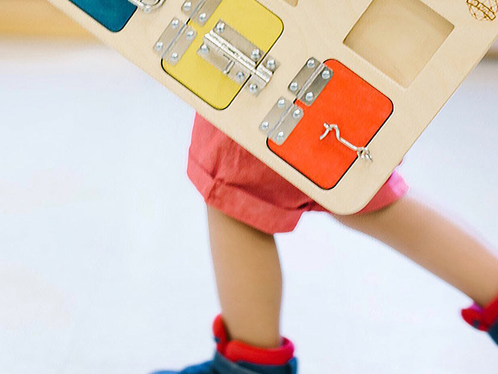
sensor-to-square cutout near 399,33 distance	1185 millimeters
